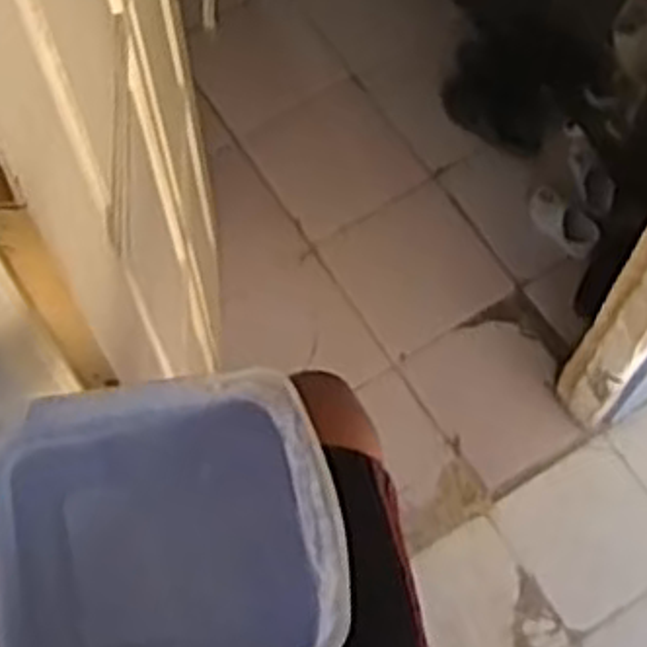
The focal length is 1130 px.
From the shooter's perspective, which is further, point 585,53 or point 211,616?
point 585,53

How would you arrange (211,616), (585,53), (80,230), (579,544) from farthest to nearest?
1. (585,53)
2. (579,544)
3. (80,230)
4. (211,616)

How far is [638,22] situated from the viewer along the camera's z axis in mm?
2306

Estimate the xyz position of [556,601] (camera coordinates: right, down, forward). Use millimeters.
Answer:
(452, 539, 2233)

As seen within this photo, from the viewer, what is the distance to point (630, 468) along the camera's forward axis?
7.589 ft

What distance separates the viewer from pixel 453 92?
277.5 centimetres

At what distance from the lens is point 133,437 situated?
0.60 meters

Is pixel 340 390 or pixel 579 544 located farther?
pixel 579 544

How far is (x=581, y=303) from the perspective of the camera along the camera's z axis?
238.8 cm

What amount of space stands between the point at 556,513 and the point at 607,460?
0.498 feet

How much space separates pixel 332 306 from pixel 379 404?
24.7 cm

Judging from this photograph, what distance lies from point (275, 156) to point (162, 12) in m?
0.96

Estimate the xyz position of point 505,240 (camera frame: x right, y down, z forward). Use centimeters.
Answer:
(40.0, -18.3, 249.9)

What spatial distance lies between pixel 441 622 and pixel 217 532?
5.507 feet

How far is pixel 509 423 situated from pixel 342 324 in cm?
40.9

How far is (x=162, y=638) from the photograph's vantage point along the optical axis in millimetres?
583

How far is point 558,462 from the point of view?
2.32 meters

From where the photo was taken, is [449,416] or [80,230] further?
[449,416]

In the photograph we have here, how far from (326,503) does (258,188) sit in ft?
6.43

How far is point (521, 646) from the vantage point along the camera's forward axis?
218.6 cm

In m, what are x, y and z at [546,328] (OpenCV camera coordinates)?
(0.476, 0.010, 2.435)

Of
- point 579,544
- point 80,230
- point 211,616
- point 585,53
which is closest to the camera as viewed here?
point 211,616

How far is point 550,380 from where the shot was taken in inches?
94.02
